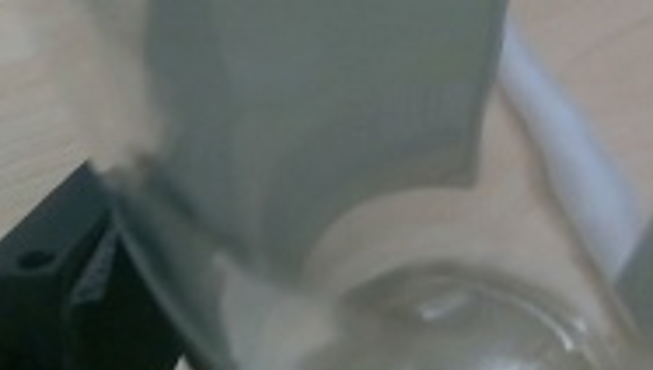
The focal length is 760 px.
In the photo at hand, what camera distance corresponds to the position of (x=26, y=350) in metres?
0.07

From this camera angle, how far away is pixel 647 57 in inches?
7.02

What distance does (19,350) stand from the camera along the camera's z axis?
0.07 m

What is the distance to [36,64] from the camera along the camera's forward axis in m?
0.18

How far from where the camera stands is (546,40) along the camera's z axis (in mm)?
183

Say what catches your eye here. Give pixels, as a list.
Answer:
- pale label (350, 43)
